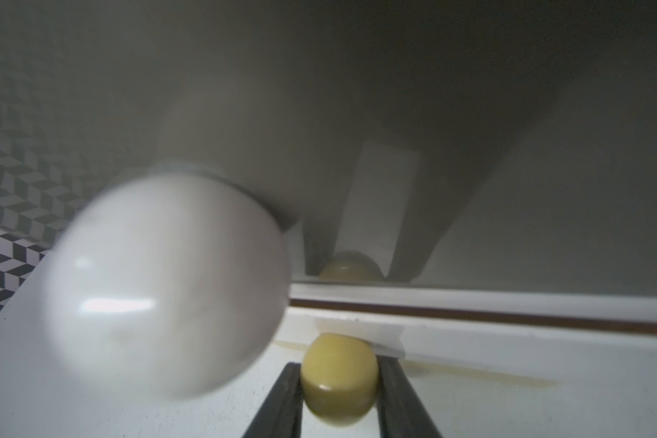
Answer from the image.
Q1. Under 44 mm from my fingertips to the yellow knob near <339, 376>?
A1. yep

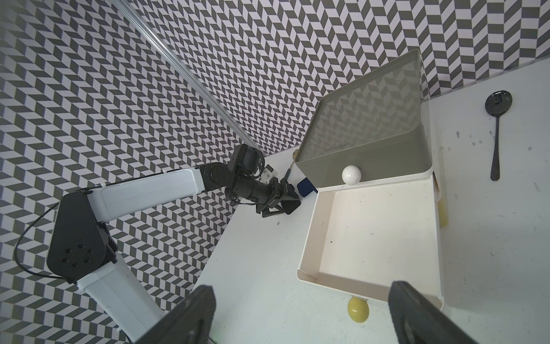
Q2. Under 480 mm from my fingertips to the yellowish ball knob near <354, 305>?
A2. yep

